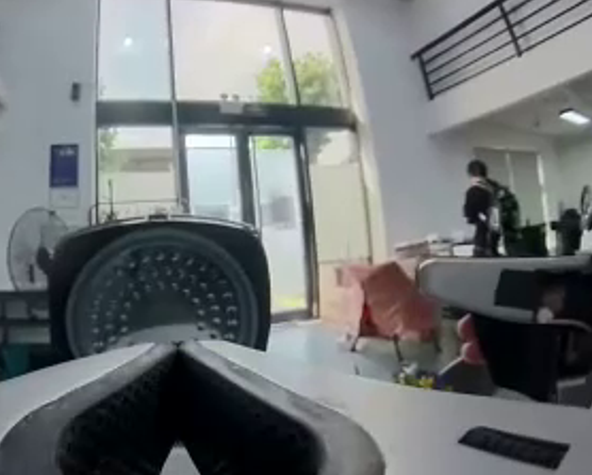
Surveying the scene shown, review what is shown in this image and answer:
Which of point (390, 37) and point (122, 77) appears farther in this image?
point (390, 37)

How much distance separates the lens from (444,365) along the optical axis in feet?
8.87

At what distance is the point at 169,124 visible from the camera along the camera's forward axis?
3.30 metres

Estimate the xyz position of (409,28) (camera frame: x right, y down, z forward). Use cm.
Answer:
(210.6, -328.3, 490.6)

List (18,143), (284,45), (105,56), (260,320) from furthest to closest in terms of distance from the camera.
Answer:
(284,45) → (105,56) → (18,143) → (260,320)

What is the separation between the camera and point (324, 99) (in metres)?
4.46

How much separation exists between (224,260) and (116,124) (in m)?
3.41

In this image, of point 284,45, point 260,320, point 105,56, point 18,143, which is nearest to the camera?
point 260,320

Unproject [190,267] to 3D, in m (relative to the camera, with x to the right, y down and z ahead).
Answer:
(-0.119, 0.037, 0.364)

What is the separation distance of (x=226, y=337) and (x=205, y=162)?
343.9 centimetres

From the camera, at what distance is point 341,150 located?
4555mm

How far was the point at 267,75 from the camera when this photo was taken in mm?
3997

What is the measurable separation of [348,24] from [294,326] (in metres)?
4.23

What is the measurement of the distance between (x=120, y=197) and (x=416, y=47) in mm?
5046

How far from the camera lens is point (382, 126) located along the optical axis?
452.6 cm

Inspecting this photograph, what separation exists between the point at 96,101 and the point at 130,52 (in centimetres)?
78.8

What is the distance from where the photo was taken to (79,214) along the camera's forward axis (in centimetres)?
259.3

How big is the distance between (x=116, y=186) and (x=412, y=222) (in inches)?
153.00

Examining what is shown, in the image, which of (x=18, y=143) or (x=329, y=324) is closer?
(x=18, y=143)

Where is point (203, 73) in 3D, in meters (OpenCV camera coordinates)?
(-1.033, -2.017, 3.533)

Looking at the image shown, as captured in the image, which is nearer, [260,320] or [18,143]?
[260,320]

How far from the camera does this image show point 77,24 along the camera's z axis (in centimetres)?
252.3

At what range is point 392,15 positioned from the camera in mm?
4853
